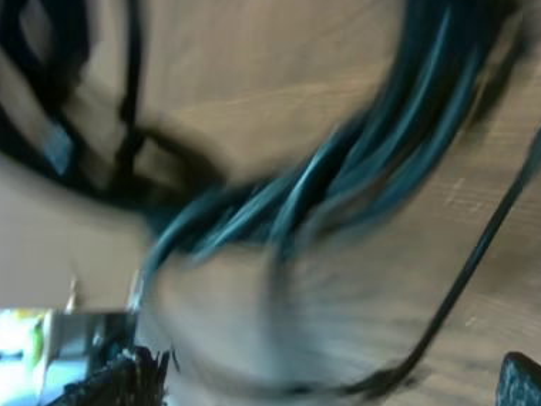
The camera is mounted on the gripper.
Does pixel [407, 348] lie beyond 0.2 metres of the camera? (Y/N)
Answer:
Y.
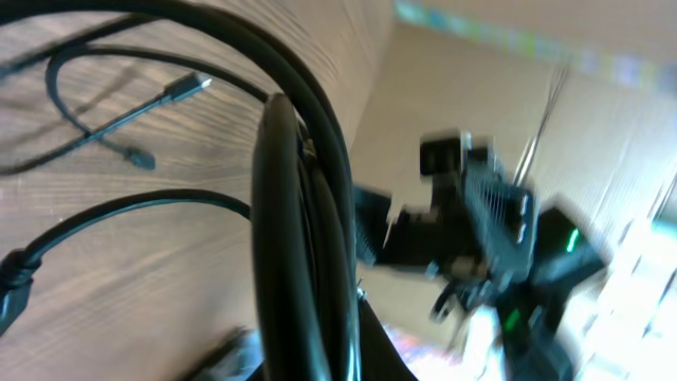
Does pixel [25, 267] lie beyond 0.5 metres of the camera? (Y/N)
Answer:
N.
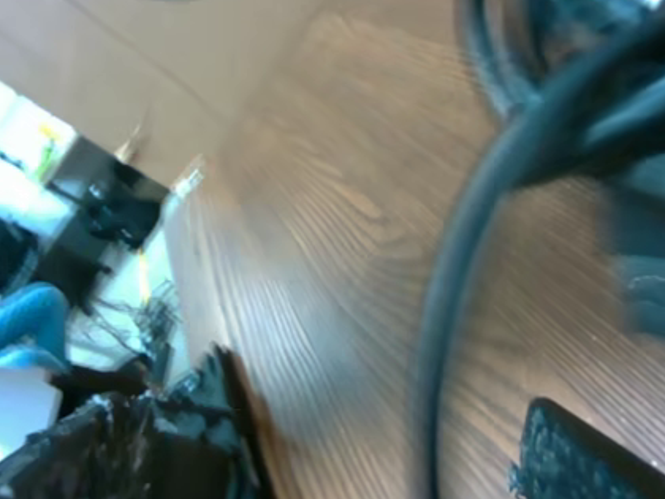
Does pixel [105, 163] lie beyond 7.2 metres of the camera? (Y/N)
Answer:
N.
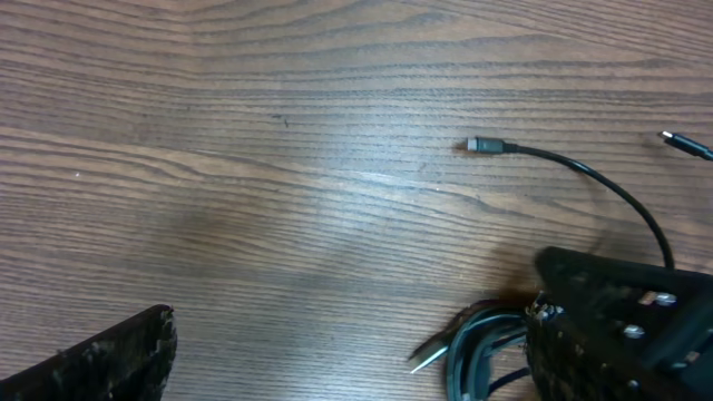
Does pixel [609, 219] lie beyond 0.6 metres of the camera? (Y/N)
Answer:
N.
